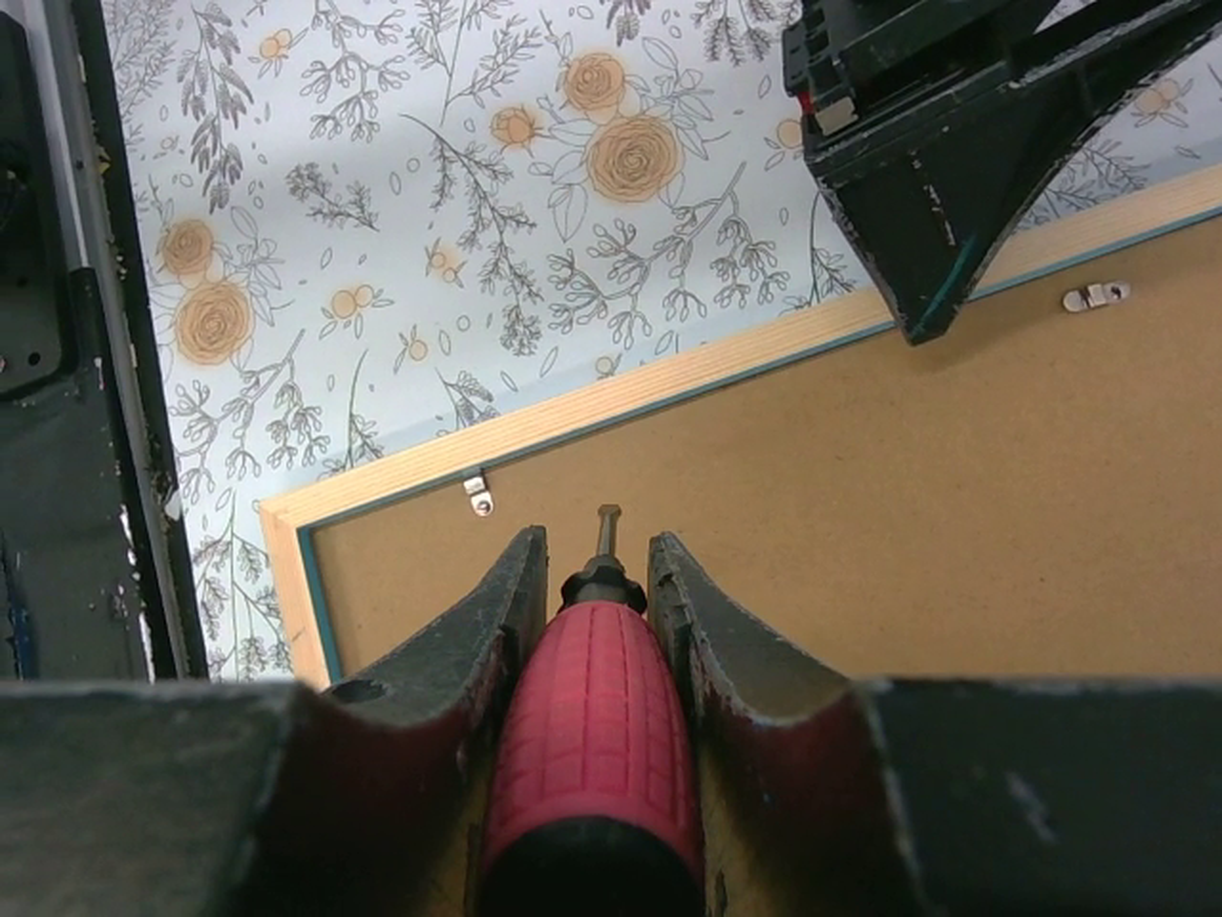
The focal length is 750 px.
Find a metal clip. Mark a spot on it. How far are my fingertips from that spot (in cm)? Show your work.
Where the fingertips would meet: pixel (596, 549), depth ≈ 14.9 cm
Metal clip: pixel (1089, 297), depth ≈ 26.1 cm
Forward = object depth - fingertip depth = 26.1 - 14.9 = 11.2 cm
Right of the fingertips ≈ 17.2 cm
Down from the fingertips ≈ -7.5 cm
Total distance = √(forward² + right² + down²) = √(11.2² + 17.2² + (-7.5)²) = 21.9 cm
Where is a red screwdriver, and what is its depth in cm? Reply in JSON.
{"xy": [592, 830], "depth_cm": 7.3}
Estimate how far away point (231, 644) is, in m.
0.32
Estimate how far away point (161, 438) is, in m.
0.34
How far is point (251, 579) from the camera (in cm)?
31.7
